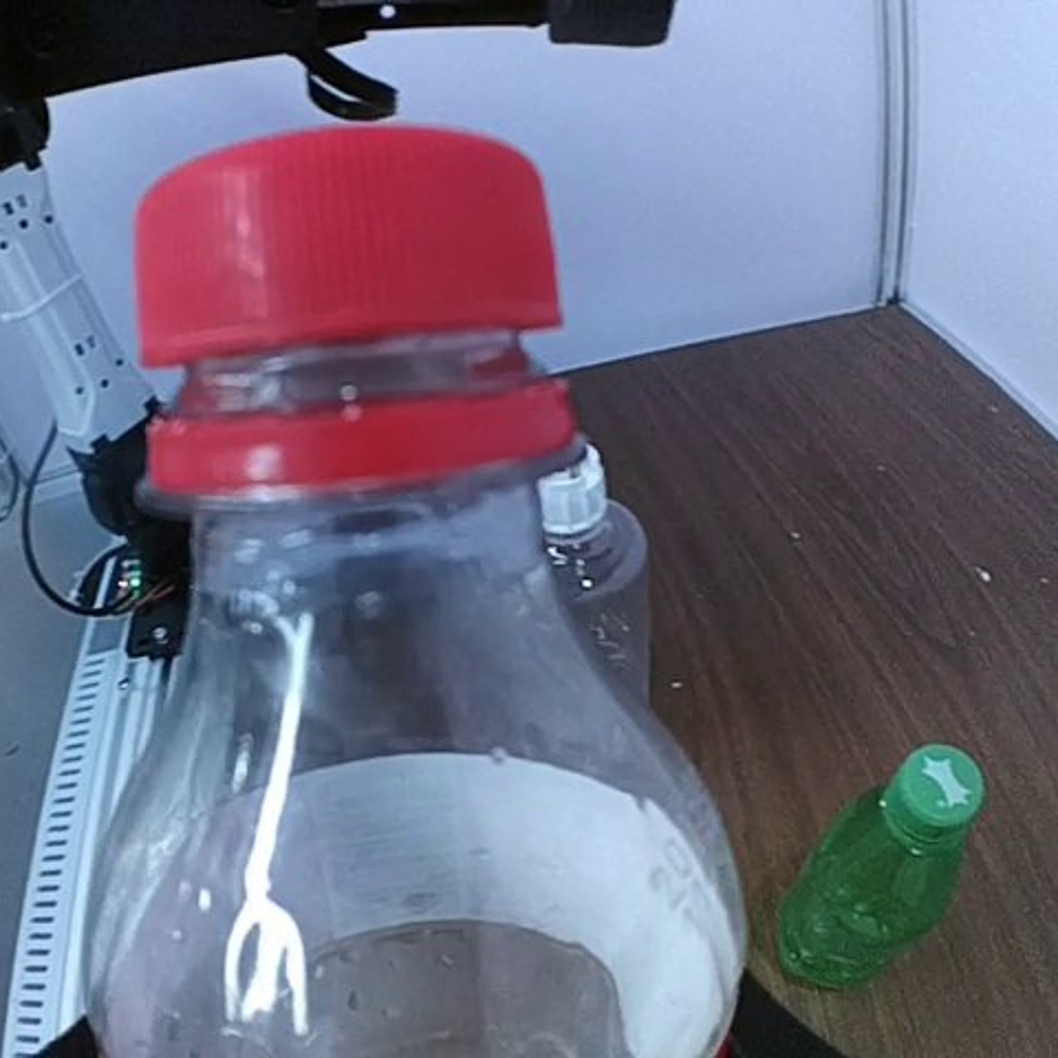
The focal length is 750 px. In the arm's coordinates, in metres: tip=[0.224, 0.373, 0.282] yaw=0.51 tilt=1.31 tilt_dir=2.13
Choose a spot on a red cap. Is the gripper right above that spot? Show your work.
Red cap: pixel (397, 230)
Going straight down, the gripper lands at: (432, 925)
Offset right in the image: about 0.014 m, after correcting for the viewing angle (in raw pixels, the point is left of the landing spot)
Offset up in the image: about 0.016 m
Image right, in the arm's axes = (cos(yaw), sin(yaw)) = (cos(0.51), sin(0.51)) = (0.873, 0.488)
Image up, in the arm's axes = (-sin(yaw), cos(yaw)) = (-0.488, 0.873)
Move = offset right * image right + offset up * image up = 0.014 * (0.873, 0.488) + 0.016 * (-0.488, 0.873) = (0.004, 0.021) m
Target = tip + move = (0.224, 0.373) + (0.004, 0.021) = (0.228, 0.394) m
Length of the move = sqrt(0.004^2 + 0.021^2) = 0.021 m
Lined up (within 0.02 m)? 0.021 >= 0.02, so no
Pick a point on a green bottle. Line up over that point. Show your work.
Green bottle: pixel (873, 891)
Going straight down, the gripper lands at: (432, 925)
Offset right in the image: about 0.124 m
Offset up in the image: about 0.039 m
Image right, in the arm's axes = (cos(yaw), sin(yaw)) = (cos(0.51), sin(0.51)) = (0.873, 0.488)
Image up, in the arm's axes = (-sin(yaw), cos(yaw)) = (-0.488, 0.873)
Move = offset right * image right + offset up * image up = 0.124 * (0.873, 0.488) + 0.039 * (-0.488, 0.873) = (0.089, 0.095) m
Target = tip + move = (0.224, 0.373) + (0.089, 0.095) = (0.313, 0.468) m
Length of the move = sqrt(0.089^2 + 0.095^2) = 0.130 m
Lined up before moving (within 0.02 m)? 0.130 >= 0.02, so no
